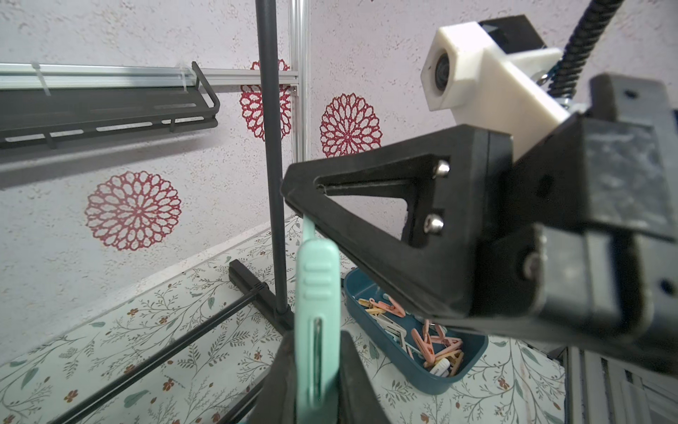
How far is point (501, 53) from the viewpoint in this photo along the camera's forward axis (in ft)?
0.35

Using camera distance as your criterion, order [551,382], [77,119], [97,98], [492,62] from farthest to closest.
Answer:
[551,382] → [97,98] → [77,119] → [492,62]

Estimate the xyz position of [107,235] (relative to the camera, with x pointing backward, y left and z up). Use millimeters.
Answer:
(-468, 424, -46)

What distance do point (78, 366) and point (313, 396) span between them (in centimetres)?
55.9

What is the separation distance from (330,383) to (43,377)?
58.9cm

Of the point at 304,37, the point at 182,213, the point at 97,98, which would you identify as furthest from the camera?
the point at 304,37

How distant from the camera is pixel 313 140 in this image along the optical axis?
29.61 inches

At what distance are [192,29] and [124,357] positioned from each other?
580 millimetres

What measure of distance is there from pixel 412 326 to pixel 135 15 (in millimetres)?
717

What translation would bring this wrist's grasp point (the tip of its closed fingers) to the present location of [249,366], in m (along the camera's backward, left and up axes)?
(-0.307, 0.124, -0.198)

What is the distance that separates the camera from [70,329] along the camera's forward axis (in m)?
0.46

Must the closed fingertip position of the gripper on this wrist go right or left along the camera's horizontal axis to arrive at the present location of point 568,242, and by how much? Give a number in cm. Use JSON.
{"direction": "right", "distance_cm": 5.0}

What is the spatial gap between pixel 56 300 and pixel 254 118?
1.719ft

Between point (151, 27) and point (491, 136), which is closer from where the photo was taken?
point (491, 136)

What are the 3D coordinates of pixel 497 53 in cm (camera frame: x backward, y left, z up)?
(-10.7, -8.0, 6.6)

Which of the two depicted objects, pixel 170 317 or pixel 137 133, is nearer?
pixel 137 133

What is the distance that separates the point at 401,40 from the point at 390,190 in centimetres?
52.0

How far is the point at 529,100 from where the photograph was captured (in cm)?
9.2

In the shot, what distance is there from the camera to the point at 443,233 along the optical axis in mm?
77

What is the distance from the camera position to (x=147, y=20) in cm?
40.8

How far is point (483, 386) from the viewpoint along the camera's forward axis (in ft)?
1.28

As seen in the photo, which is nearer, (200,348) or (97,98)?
(97,98)

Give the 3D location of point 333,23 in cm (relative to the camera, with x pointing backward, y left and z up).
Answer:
(-57.9, -2.8, 42.8)

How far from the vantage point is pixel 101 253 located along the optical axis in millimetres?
471

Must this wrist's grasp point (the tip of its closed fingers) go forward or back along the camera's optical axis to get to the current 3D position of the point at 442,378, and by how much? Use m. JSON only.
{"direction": "forward", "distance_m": 0.250}

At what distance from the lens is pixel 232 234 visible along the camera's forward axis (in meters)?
0.68

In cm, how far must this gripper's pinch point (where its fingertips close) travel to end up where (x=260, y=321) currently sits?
43.0
